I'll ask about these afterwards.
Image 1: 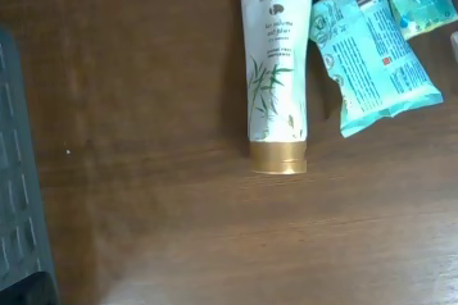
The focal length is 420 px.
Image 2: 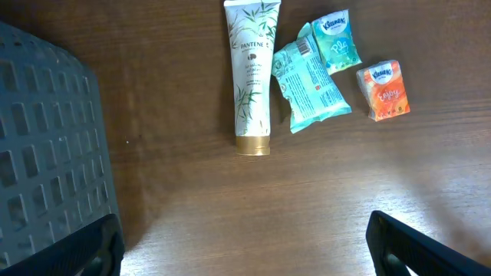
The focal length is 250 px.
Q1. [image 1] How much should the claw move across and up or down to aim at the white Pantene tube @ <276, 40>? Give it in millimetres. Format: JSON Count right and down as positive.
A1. {"right_mm": 8, "down_mm": -4}

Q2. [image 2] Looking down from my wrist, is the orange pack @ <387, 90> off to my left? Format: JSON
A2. {"result": false}

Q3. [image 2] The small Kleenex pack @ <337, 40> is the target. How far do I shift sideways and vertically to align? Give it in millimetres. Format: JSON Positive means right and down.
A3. {"right_mm": 119, "down_mm": -45}

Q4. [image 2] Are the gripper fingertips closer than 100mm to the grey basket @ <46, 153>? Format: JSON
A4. {"result": false}

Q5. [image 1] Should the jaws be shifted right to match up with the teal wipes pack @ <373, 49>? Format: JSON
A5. {"result": true}

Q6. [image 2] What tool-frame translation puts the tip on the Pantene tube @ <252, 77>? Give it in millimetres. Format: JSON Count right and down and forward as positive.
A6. {"right_mm": 8, "down_mm": -2, "forward_mm": 252}

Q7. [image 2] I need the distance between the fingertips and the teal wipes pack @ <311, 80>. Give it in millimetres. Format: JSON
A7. {"result_mm": 269}

